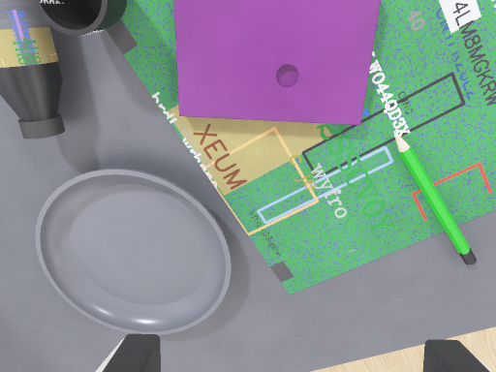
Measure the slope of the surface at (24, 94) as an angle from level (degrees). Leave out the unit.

30

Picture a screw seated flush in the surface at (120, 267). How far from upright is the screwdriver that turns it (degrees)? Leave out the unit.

0

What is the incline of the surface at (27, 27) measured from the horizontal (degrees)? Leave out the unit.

57

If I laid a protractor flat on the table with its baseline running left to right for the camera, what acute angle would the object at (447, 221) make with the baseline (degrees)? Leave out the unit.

54

